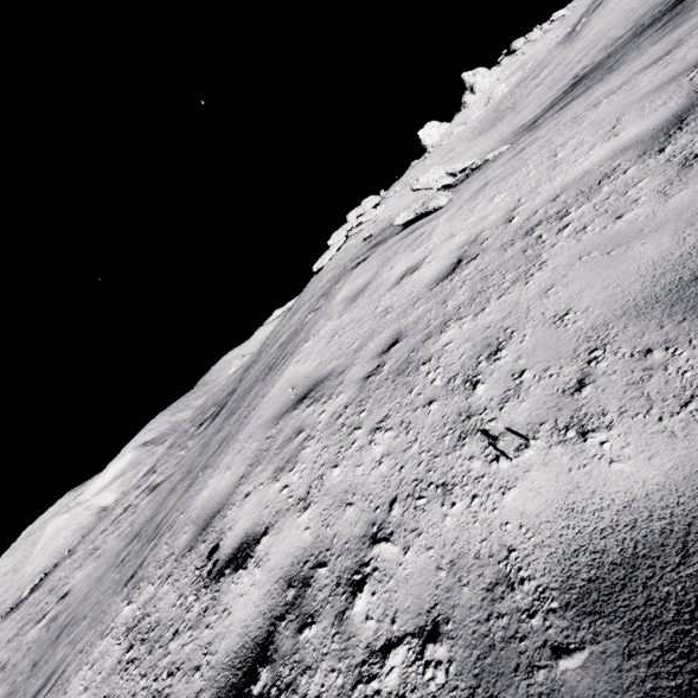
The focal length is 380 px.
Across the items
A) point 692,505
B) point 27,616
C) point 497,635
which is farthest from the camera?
point 27,616

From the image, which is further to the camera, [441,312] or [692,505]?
[441,312]

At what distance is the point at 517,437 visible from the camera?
1.86 m

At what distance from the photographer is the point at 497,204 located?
5.11m

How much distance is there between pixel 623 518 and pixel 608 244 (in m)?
1.89

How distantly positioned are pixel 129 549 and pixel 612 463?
10.2 metres

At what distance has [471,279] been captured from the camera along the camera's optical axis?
3.81 m

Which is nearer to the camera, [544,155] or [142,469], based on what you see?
[544,155]

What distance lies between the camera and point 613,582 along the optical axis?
119 cm

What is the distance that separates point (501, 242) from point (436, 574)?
345 centimetres

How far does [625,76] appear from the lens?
678cm

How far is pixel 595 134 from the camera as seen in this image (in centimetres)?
459

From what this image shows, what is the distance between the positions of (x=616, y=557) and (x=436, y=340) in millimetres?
2061

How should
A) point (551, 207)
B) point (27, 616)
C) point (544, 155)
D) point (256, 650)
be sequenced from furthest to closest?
point (27, 616) > point (544, 155) > point (551, 207) > point (256, 650)

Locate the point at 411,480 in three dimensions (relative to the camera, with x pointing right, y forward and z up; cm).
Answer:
(36, 218, -76)

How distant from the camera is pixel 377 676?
1507 millimetres

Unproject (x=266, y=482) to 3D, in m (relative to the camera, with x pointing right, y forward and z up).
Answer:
(-0.80, 3.60, -1.29)

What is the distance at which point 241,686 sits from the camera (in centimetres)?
198

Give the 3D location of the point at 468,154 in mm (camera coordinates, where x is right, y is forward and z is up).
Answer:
(7309, 23796, 11901)

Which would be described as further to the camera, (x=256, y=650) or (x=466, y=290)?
(x=466, y=290)

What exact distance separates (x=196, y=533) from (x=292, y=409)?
167 cm

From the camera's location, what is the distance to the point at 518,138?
10656 millimetres

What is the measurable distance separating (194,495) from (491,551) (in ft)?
15.5
